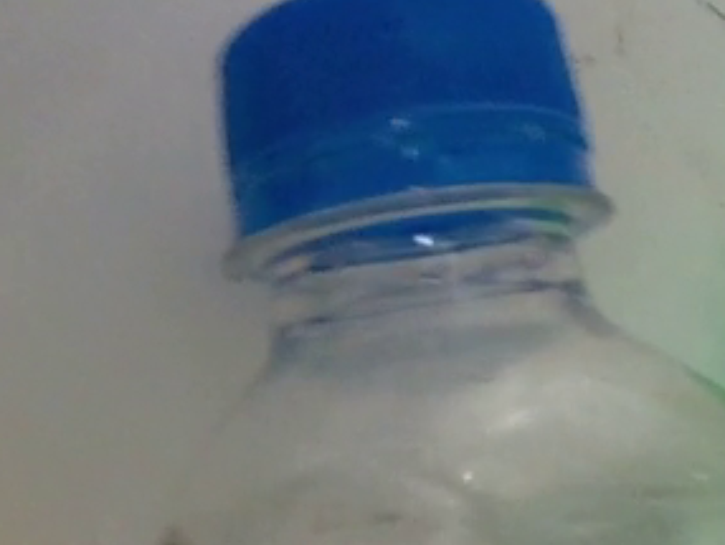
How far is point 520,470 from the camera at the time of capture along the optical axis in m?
0.067

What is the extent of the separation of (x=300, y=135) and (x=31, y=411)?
0.130ft

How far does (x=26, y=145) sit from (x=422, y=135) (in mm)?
43

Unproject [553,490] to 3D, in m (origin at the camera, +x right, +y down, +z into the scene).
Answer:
(0.013, 0.015, 0.066)

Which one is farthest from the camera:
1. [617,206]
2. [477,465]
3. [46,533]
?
[617,206]

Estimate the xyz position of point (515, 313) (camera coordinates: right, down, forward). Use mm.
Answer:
(12, 3, 76)

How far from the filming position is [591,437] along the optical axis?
6.9 centimetres

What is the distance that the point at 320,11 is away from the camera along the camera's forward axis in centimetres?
7.8

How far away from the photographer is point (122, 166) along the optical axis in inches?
3.98

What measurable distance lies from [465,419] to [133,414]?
40 mm

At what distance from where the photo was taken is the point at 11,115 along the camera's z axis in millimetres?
98

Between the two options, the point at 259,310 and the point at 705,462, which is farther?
the point at 259,310

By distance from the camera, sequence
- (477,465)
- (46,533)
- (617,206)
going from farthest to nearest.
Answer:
(617,206), (46,533), (477,465)

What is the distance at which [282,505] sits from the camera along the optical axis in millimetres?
70

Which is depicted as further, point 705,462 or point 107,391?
point 107,391

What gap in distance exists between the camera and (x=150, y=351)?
0.099m

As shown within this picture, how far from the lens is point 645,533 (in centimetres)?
6.4

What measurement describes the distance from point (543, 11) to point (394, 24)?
0.047ft

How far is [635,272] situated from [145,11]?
0.208 ft

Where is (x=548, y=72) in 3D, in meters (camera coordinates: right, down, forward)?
(0.015, -0.016, 0.079)

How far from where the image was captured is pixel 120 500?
0.096 meters

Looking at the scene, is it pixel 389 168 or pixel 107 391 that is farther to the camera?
pixel 107 391
